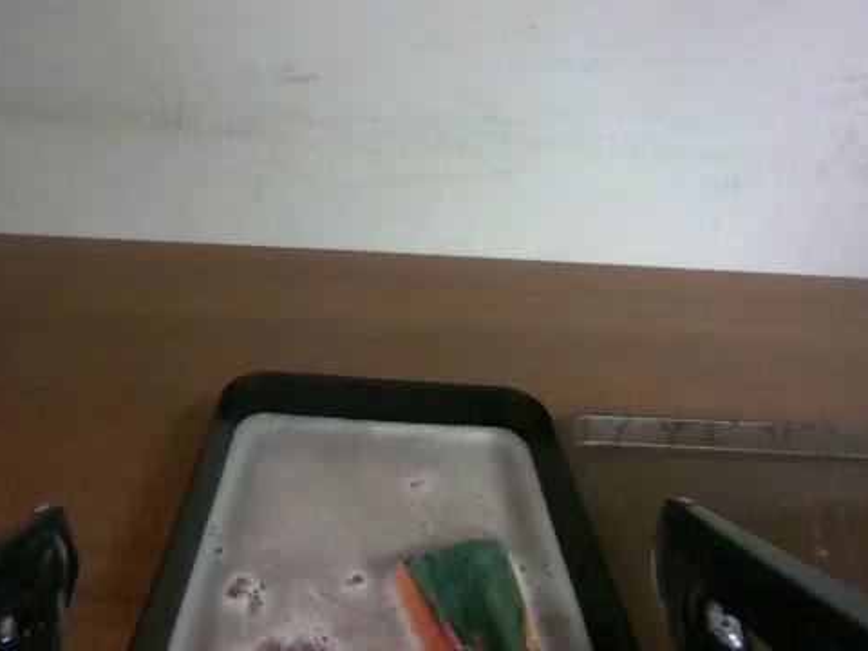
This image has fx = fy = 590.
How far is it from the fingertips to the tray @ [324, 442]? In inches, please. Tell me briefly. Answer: Measured from the fingertips, the tray @ [324, 442] is 9.9 inches away.
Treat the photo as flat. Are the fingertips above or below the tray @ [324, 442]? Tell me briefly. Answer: In the photo, the fingertips are below the tray @ [324, 442].
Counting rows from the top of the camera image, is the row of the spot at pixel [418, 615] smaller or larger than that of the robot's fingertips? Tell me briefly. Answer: The row number is larger for the spot at pixel [418, 615].
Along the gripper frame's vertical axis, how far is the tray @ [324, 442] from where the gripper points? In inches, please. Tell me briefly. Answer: You'd move 5.5 inches down.
